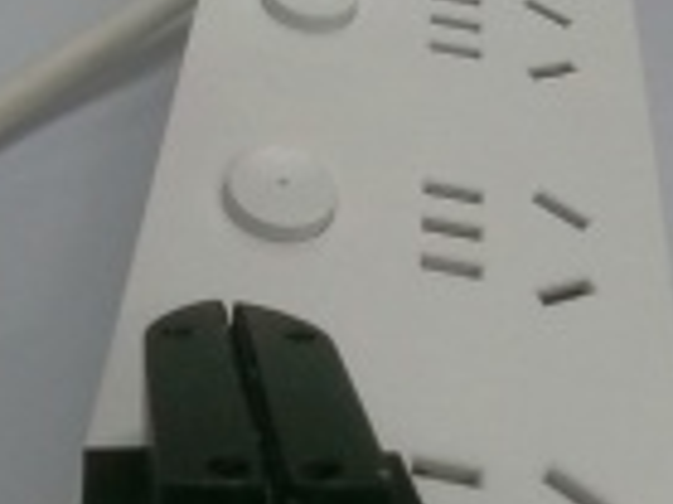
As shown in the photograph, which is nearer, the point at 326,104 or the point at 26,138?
the point at 326,104

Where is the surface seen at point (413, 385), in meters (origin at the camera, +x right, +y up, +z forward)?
(0.008, -0.015, 0.124)

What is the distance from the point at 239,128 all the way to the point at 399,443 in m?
0.052

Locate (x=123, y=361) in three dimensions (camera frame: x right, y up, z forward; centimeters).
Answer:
(-2.1, -1.1, 10.0)

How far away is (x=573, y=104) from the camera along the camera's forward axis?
0.536ft

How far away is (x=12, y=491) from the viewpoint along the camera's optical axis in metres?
0.136

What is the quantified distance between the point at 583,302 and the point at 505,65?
1.73 inches

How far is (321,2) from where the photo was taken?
0.165 m

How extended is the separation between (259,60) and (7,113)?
0.157 ft

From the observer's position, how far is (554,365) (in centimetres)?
13.1

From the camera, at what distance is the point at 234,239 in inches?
5.27

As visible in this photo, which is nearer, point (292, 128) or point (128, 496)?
point (128, 496)

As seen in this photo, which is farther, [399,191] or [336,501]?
[399,191]

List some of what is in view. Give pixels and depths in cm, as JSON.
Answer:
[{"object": "white power strip", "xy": [447, 288], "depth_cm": 13.5}]

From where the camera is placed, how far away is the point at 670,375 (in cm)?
13.4

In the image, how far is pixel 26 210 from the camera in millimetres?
169

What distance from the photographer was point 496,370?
5.05 inches
